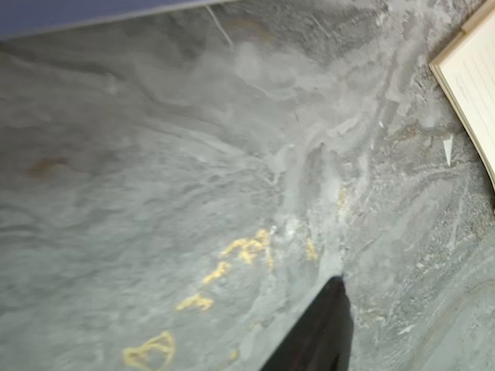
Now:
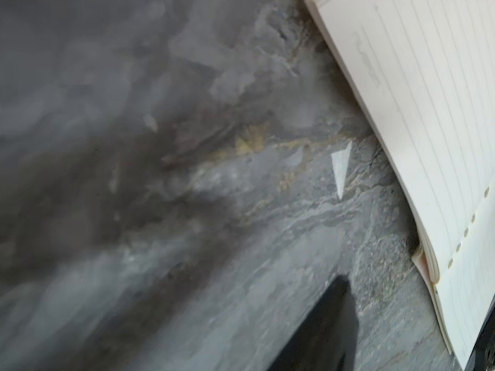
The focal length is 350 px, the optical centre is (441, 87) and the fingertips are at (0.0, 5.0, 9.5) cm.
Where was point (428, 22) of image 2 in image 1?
[492, 67]
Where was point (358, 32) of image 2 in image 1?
[457, 76]
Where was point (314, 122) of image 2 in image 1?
[434, 125]
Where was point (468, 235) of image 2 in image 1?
out of view
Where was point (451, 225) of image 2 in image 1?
out of view
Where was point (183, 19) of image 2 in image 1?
[388, 84]
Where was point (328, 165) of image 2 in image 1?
[442, 147]
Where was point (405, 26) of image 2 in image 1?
[475, 71]
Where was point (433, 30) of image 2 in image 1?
[492, 70]
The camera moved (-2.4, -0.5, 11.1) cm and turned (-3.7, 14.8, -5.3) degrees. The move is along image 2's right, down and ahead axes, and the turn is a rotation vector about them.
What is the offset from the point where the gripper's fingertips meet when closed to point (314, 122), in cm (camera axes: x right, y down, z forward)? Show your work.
In image 1: (434, 125)
Lens distortion: small
Corrected for the turn = (434, 125) rotated by (3.7, -14.8, 5.3) degrees = (339, 98)
Shift in x = 339 - 314 = 25 px
Pixels from centre = 339 - 441 = -102 px
Depth = (focal length * move right - pixels from centre * move ahead) / shift = (350 * (-2.4) - (-102) * 11.1) / 25 = (-840 - (-1132.2)) / 25 = 292.2 / 25 = 11.7 cm
Right of the camera = (x - centre x) * depth / focal length = (314 - 441) * 11.7 / 350 = -4.2 cm
Down from the camera = (y - centre y) * depth / focal length = (122 - 87) * 11.7 / 350 = 1.2 cm
Offset = (right, down, depth) - fingertips = (-4.2, 1.2, 11.7) - (0.0, 5.0, 9.5) = (-4.2, -3.8, 2.2) cm
Would closing now pinch that exact spot? no
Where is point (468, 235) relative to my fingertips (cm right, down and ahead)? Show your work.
In image 1: out of view, so can't triangulate
Depth by eye ~ 22.7 cm
Right of the camera ~ 1.8 cm
Down from the camera ~ 9.0 cm
Offset = (right, down, depth) - fingertips = (1.8, 9.0, 22.7) - (0.0, 5.0, 9.5) = (1.8, 4.0, 13.2) cm
Would closing now pinch that exact spot? no
